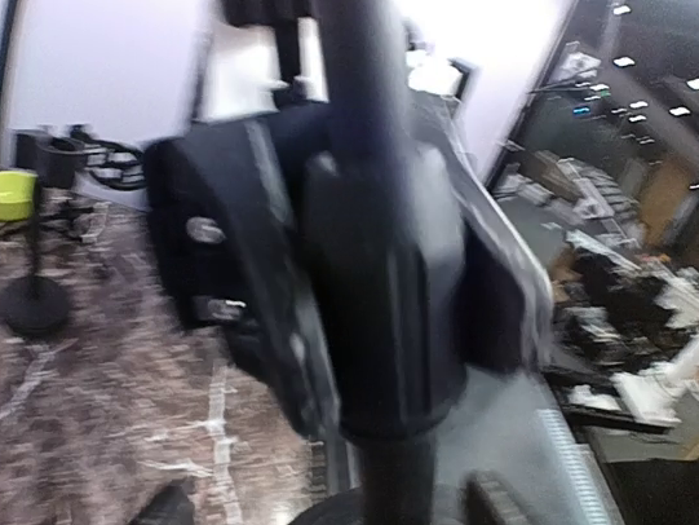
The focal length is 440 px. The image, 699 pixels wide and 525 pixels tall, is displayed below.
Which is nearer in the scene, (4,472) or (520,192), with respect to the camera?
(4,472)

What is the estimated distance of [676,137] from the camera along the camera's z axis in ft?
9.550

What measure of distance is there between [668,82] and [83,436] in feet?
12.959

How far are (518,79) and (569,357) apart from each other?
2.581m

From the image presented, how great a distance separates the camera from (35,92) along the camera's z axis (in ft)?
2.252

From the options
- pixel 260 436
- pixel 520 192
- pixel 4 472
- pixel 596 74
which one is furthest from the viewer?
pixel 520 192

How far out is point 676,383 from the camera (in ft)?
2.572

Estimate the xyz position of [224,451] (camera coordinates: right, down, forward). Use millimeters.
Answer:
(-134, 205, 438)

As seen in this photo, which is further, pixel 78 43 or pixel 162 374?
pixel 78 43

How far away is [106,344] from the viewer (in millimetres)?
485

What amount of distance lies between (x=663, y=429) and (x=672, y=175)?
3.245m

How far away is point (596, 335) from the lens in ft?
9.463

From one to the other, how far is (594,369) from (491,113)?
268.2 centimetres

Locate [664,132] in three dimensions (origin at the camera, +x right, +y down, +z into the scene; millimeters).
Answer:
(2582, -1049, 2891)

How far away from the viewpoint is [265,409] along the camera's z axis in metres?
0.516

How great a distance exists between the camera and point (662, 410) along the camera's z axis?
81.6 centimetres

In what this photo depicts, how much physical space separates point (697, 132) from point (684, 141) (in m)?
0.175

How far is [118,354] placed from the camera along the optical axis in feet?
1.576

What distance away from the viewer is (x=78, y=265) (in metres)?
0.573

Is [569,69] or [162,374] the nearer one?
[162,374]

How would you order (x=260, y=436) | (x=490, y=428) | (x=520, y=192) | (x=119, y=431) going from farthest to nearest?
(x=520, y=192) > (x=490, y=428) > (x=260, y=436) > (x=119, y=431)

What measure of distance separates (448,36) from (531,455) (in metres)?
0.723

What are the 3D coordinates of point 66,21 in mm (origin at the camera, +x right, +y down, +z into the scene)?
(-524, -458, 630)
